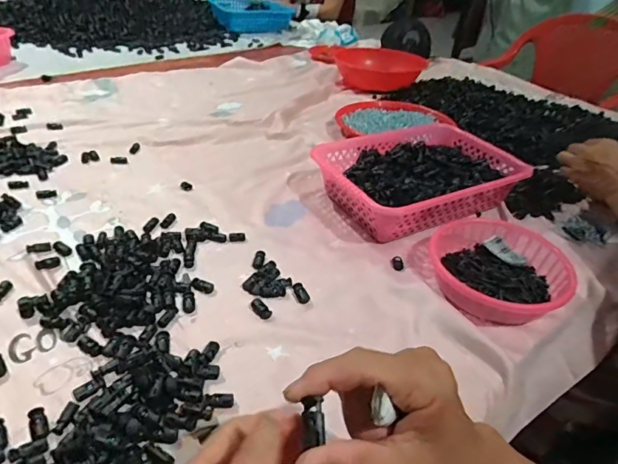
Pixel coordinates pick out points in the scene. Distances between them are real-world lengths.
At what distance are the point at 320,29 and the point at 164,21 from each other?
1.610 ft

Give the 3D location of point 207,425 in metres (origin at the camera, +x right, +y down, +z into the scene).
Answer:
(-0.091, 0.173, 0.392)

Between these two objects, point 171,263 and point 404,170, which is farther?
point 404,170

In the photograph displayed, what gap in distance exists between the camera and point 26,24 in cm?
123.2

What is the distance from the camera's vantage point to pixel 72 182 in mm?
692

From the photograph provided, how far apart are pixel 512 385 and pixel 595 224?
365 mm

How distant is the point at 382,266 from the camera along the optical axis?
1.861 feet

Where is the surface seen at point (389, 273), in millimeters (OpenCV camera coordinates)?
(103, 53, 556)

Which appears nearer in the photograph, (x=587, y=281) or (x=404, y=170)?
(x=587, y=281)

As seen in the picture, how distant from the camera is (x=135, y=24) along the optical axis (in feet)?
4.304

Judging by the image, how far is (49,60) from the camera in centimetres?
112.9

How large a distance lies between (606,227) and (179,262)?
0.618 metres

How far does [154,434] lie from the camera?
0.376 metres

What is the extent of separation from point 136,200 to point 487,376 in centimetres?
53.5

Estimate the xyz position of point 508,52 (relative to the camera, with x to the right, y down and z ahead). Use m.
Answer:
(0.725, -0.651, 1.573)

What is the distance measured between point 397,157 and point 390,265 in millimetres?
230

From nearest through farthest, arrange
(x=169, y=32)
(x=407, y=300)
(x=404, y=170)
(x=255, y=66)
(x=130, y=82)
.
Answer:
(x=407, y=300) → (x=404, y=170) → (x=130, y=82) → (x=255, y=66) → (x=169, y=32)

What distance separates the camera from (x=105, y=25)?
50.18 inches

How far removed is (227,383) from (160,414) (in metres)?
0.067

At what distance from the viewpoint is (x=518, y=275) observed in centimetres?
55.5

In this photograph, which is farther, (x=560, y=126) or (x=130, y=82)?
(x=130, y=82)

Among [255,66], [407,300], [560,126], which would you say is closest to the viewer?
[407,300]

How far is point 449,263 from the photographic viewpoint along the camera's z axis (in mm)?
571
